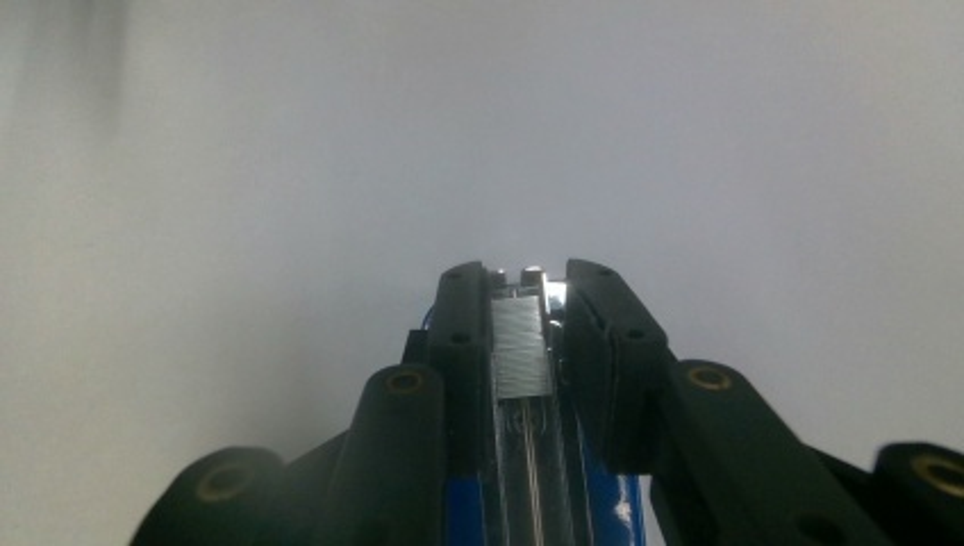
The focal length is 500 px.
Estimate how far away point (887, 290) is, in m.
0.144
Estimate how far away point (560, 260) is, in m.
0.158
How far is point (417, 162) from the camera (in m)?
0.175
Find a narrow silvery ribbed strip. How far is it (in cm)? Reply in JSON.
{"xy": [519, 362], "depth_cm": 9.7}
